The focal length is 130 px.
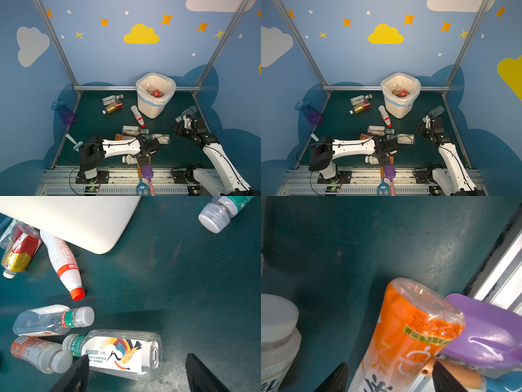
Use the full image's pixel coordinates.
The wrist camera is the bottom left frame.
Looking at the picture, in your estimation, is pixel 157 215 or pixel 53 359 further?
pixel 53 359

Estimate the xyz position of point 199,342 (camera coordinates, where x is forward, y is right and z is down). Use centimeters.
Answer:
(19.5, 10.7, 7.0)

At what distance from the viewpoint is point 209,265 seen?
19.8 centimetres

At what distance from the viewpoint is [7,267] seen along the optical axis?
0.439 meters

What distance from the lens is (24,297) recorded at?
47.2 centimetres

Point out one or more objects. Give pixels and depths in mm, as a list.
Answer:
- green-neck bottle [51,319]: 286 mm

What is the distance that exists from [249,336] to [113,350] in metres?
0.189

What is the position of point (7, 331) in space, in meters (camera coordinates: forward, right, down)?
(0.506, -0.466, 0.133)

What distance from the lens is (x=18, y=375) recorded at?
0.436 metres

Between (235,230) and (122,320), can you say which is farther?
(122,320)

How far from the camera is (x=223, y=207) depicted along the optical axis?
163mm

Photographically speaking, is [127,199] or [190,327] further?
[127,199]

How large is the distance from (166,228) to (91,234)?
14.0 cm

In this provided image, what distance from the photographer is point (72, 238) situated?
0.224 m

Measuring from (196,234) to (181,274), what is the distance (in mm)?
70

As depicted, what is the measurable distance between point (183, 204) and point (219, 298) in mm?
170

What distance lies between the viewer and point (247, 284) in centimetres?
17.3

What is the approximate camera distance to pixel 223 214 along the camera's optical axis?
0.539 feet
